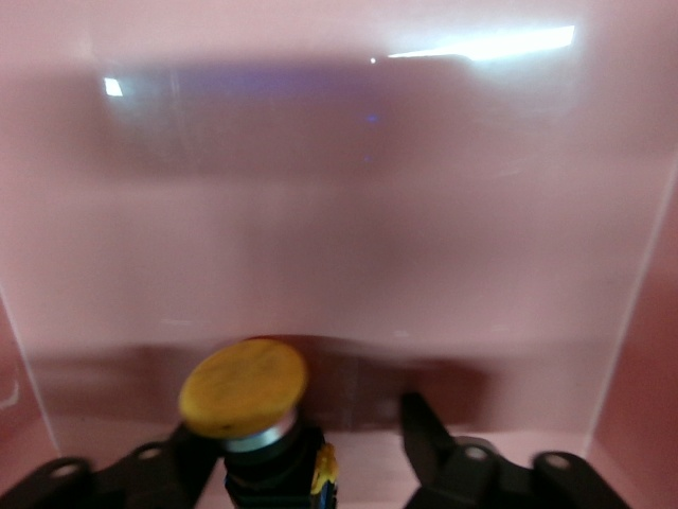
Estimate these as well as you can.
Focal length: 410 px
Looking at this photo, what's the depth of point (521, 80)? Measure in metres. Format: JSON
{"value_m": 0.102}

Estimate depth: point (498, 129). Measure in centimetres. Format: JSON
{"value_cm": 10.7}

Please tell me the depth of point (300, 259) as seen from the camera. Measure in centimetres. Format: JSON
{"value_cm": 12.8}

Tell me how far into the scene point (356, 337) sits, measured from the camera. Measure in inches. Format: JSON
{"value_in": 5.4}

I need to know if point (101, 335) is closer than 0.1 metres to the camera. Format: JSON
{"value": false}

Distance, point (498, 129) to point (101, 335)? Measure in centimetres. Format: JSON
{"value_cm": 14.9}

